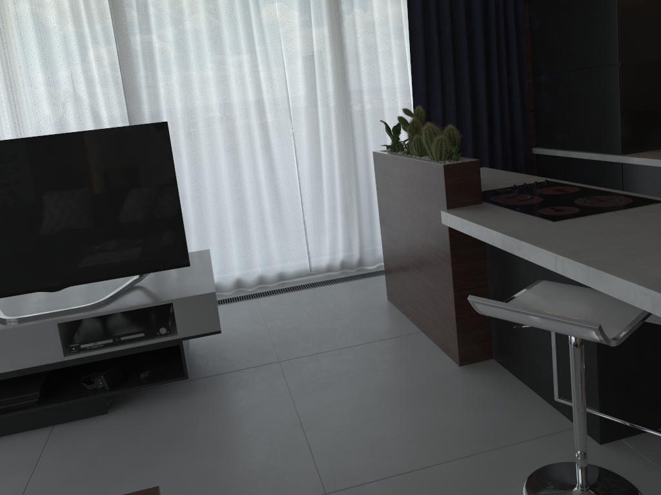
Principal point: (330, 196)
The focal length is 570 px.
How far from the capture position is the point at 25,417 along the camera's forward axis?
2532mm

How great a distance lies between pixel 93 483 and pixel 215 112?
2528 millimetres

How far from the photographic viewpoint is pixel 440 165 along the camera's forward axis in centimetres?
256

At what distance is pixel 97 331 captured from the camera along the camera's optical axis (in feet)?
8.54

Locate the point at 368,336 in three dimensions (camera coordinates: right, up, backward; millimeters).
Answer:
(208, -773, -3142)

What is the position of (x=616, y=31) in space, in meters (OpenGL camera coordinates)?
(1.74, 1.00, -3.46)

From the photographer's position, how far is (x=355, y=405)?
96.7 inches

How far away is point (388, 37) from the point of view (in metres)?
4.18

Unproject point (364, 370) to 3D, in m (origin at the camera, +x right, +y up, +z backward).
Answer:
(0.16, -0.84, -2.76)

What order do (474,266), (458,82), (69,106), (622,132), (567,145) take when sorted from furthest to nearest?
(458,82)
(567,145)
(69,106)
(622,132)
(474,266)

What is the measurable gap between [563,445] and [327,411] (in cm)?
93

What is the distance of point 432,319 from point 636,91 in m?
1.97

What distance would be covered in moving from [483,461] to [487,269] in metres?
0.91

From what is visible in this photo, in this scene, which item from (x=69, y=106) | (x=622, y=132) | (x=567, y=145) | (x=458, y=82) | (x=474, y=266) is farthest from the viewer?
(x=458, y=82)

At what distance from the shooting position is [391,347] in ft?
9.78

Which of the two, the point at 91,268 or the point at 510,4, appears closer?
the point at 91,268

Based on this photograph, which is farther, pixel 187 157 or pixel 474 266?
pixel 187 157

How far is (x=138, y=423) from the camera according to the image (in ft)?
8.24

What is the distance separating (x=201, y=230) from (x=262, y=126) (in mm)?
855

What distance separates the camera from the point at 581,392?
169 cm

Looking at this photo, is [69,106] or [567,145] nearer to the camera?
[69,106]

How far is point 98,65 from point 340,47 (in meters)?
1.65

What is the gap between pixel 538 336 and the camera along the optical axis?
2.31 m
